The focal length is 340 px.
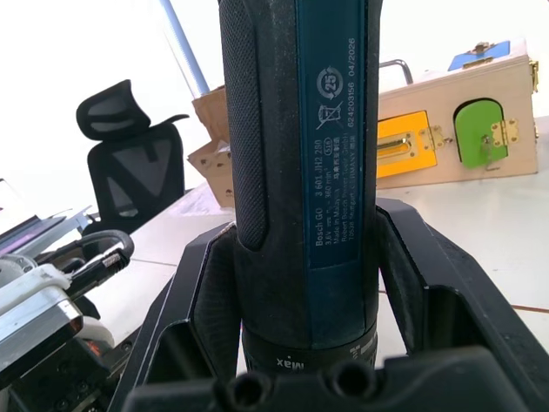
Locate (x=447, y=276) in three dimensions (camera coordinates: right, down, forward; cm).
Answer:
(3.1, 1.3, 6.0)

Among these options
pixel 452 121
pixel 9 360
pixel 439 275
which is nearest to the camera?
pixel 439 275

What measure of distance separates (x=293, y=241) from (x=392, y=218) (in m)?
0.023

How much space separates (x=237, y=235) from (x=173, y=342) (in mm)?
28

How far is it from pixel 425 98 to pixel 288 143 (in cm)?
37.6

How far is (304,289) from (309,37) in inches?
2.04

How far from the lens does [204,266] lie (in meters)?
0.073

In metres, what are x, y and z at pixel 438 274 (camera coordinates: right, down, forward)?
(0.030, 0.012, 0.060)

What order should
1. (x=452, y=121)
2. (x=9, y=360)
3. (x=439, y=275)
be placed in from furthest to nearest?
(x=452, y=121), (x=9, y=360), (x=439, y=275)

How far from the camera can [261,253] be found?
0.248ft

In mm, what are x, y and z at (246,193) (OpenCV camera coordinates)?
(-6, -3, 74)

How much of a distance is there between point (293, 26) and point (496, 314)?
0.203 feet

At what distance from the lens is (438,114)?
0.383 m

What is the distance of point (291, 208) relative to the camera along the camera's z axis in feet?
0.230

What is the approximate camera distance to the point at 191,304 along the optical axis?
0.063 metres

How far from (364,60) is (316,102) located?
0.013 m

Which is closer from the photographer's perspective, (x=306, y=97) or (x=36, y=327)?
(x=306, y=97)

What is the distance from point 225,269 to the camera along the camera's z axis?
0.273ft

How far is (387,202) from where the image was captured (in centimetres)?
8.5

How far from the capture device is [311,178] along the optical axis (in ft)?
0.224

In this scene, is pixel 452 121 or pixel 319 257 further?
pixel 452 121

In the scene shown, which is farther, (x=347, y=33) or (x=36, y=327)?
(x=36, y=327)

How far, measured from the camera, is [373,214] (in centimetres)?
7.8
